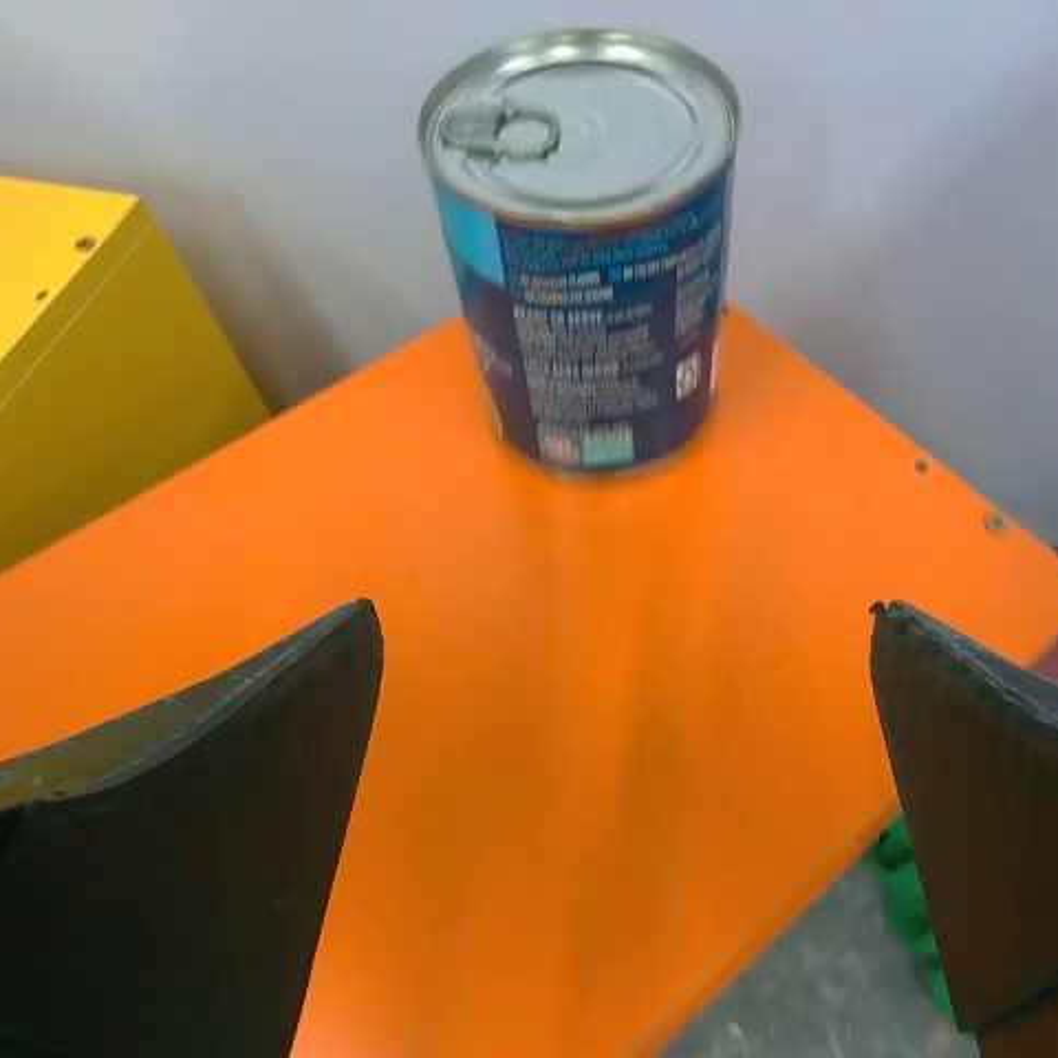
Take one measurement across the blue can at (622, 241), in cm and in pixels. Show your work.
Real size ≈ 7.9 cm
Edges: (456, 286), (730, 212)
Apparent size = √((730 − 456)² + (286 − 212)²) = 284 px
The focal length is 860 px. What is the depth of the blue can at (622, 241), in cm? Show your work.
Distance = focal length × real size / apparent size = 860 × 7.9 / 284 = 23.9 cm
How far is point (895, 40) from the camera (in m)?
0.37
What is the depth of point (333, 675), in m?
0.13
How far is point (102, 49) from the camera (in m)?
0.40
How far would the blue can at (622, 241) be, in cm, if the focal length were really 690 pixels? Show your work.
Distance = focal length × real size / apparent size = 690 × 7.9 / 284 = 19.2 cm
